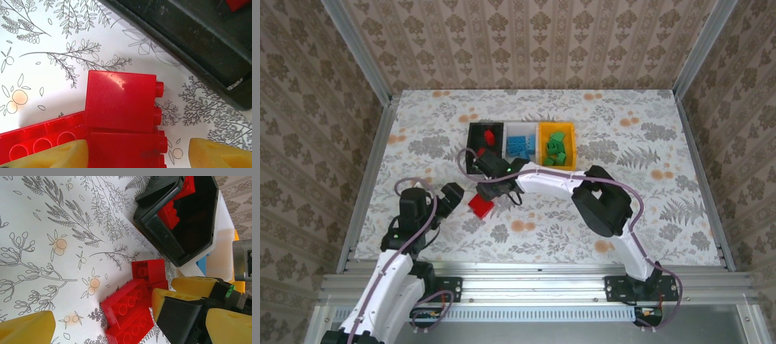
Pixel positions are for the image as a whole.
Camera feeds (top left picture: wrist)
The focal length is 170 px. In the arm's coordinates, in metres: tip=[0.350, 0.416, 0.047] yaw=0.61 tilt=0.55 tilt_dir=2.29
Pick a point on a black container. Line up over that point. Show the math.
Black container: at (179, 34)
Where the gripper would land: (139, 146)
Gap right in the image ~ 0.022 m
Gap up in the image ~ 0.060 m
Image right, in the arm's axes = (cos(yaw), sin(yaw)) = (cos(0.61), sin(0.61)) = (0.820, 0.573)
Image up, in the arm's axes = (-sin(yaw), cos(yaw)) = (-0.573, 0.820)
Move = gap right * image right + gap up * image up = 0.022 * (0.820, 0.573) + 0.060 * (-0.573, 0.820) = (-0.016, 0.062) m
Target = tip + move = (0.350, 0.416) + (-0.016, 0.062) = (0.334, 0.478) m
Distance to move = sqrt((-0.016)**2 + 0.062**2) = 0.064 m
Already lined up (within 0.02 m)? 0.064 >= 0.02, so no
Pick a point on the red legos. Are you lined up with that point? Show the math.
Red legos: at (120, 104)
Where the gripper would land: (139, 146)
Gap right in the image ~ -0.010 m
Gap up in the image ~ 0.024 m
Image right, in the arm's axes = (cos(yaw), sin(yaw)) = (cos(0.61), sin(0.61)) = (0.820, 0.573)
Image up, in the arm's axes = (-sin(yaw), cos(yaw)) = (-0.573, 0.820)
Move = gap right * image right + gap up * image up = -0.010 * (0.820, 0.573) + 0.024 * (-0.573, 0.820) = (-0.022, 0.014) m
Target = tip + move = (0.350, 0.416) + (-0.022, 0.014) = (0.328, 0.430) m
Distance to move = sqrt((-0.022)**2 + 0.014**2) = 0.026 m
Lined up (within 0.02 m)? 0.026 >= 0.02, so no
